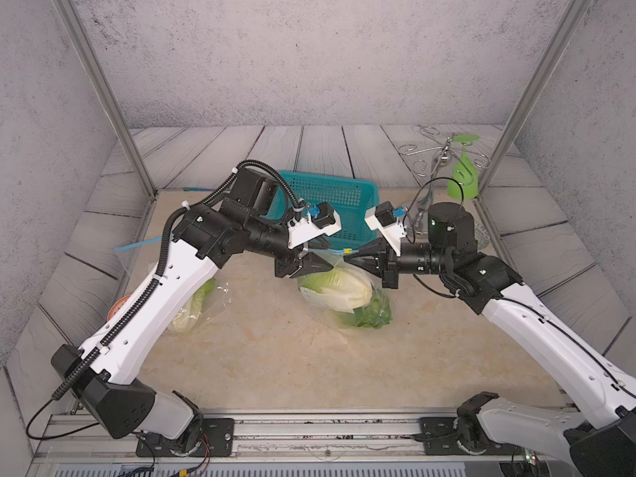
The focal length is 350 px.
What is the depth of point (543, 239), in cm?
96.4
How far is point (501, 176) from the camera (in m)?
1.16
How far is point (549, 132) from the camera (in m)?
0.94
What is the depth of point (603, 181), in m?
0.77
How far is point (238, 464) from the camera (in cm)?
71.9
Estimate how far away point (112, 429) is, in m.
0.41
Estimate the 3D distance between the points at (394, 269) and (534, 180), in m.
0.67
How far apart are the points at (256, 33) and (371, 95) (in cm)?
36.3
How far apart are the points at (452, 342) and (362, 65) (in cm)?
76.4
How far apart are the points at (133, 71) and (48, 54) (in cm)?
20.5
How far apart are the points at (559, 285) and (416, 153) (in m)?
0.51
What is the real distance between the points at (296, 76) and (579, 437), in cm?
92.3
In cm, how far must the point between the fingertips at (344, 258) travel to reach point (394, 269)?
10.9
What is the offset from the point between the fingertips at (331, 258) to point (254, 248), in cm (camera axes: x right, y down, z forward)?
-13.0, -2.6, -8.2
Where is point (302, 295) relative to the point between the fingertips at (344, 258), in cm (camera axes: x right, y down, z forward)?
-7.8, 10.5, 15.0
